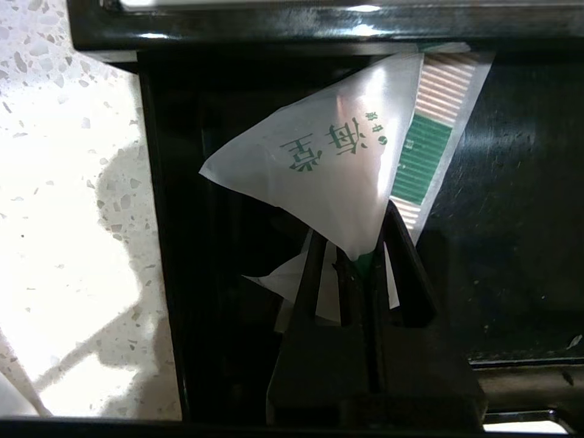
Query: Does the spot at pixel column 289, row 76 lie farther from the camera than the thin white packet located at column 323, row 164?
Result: Yes
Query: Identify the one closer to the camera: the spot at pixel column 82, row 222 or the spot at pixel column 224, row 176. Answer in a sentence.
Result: I'd say the spot at pixel column 224, row 176.
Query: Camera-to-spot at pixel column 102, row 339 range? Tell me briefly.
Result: Around 16.9 cm.
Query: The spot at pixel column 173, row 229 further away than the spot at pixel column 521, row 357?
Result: No
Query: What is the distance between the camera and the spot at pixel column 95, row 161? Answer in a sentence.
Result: I'd estimate 15.7 cm.
